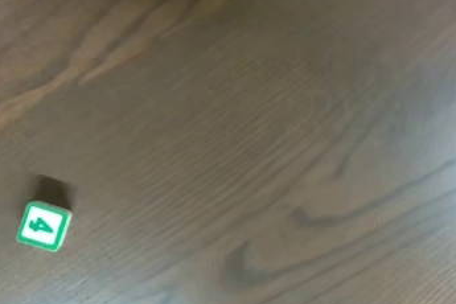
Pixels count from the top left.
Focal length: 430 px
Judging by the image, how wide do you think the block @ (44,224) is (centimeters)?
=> About 3.0 centimeters.
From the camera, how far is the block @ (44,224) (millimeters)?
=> About 307 millimeters.
